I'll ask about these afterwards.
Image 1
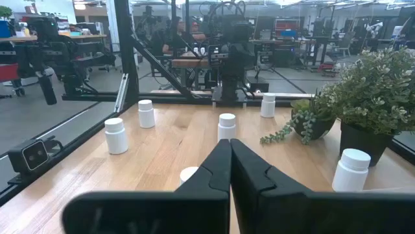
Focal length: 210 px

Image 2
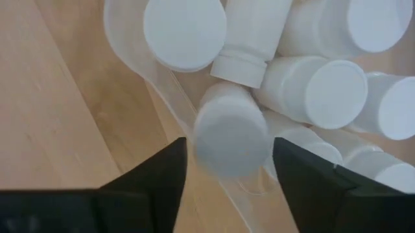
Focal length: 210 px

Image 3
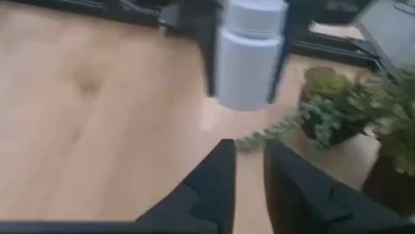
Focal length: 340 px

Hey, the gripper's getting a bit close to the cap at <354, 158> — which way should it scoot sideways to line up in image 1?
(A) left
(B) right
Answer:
B
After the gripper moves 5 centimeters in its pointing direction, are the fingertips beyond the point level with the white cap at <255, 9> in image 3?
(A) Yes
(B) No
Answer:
B
